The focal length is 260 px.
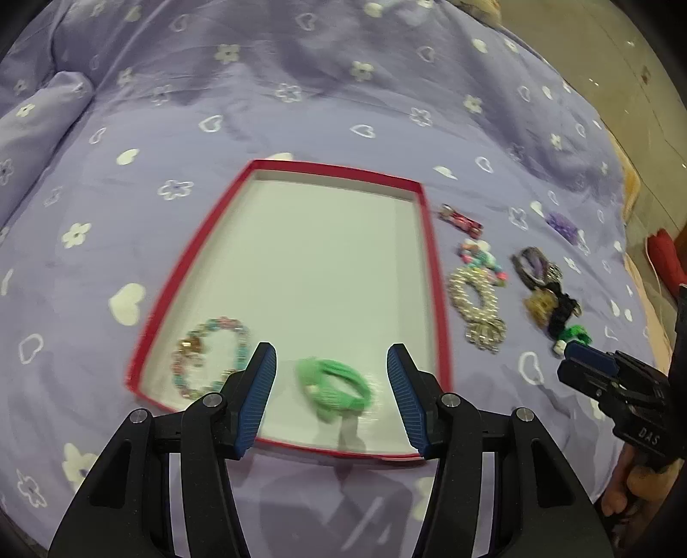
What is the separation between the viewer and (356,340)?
0.642 ft

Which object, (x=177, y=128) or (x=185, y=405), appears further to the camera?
(x=177, y=128)

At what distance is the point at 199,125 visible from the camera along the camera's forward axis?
324mm

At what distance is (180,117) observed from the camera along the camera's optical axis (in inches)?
12.64

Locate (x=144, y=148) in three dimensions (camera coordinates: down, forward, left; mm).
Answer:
(-203, 288, 283)

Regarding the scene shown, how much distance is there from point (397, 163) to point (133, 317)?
36.6 cm

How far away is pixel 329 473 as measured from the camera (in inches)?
5.08

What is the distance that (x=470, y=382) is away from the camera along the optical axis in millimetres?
181

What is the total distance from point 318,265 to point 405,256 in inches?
3.42

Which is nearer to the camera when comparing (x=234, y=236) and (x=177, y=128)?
(x=234, y=236)

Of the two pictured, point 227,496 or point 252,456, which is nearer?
point 227,496

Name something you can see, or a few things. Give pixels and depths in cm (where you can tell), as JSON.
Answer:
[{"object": "red tray", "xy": [434, 258], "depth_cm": 22.2}, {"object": "green hair tie", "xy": [335, 389]}, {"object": "beaded bracelet", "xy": [211, 361]}]

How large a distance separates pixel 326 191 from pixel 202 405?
279 mm

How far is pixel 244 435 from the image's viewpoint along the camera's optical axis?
2.71 inches

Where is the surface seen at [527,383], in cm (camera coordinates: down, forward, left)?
(9.3, 18.2, -18.1)

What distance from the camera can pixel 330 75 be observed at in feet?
1.168

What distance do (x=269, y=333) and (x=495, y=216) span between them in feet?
1.127

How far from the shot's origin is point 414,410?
7.8 centimetres
